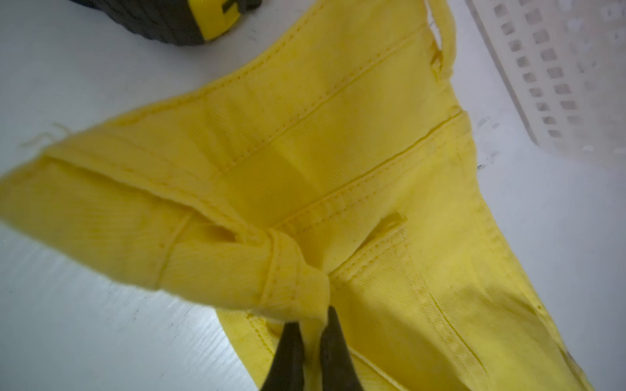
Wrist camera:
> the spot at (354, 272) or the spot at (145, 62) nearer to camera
the spot at (145, 62)
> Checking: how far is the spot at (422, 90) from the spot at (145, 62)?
5.7 inches
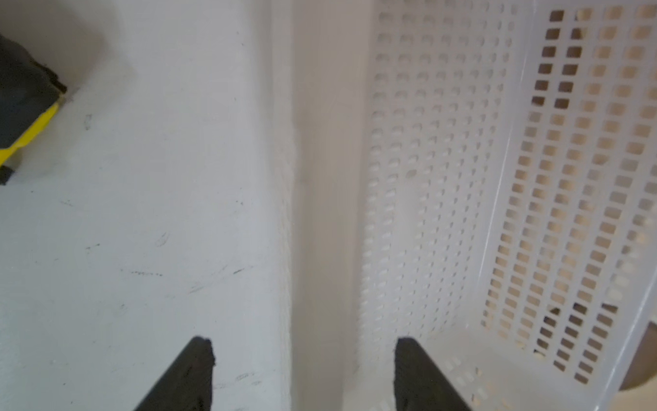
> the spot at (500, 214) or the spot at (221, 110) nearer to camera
the spot at (221, 110)
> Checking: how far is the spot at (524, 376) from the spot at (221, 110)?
12.5 inches
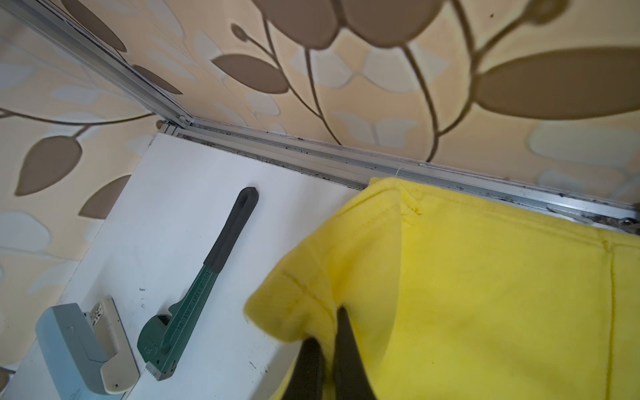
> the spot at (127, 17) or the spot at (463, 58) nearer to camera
the spot at (463, 58)
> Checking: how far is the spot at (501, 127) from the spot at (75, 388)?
19.3 inches
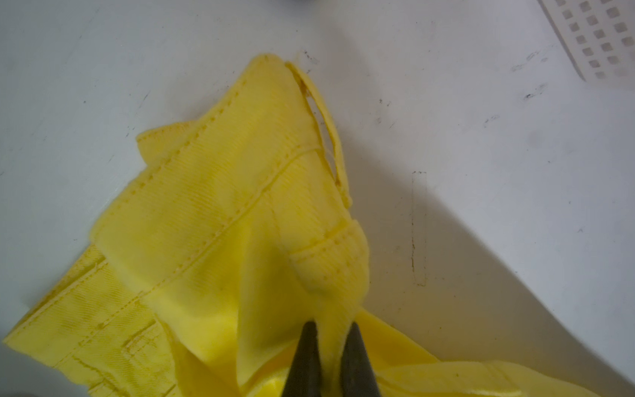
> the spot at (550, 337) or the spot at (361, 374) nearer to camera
the spot at (361, 374)
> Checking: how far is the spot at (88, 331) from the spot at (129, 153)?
4.4 inches
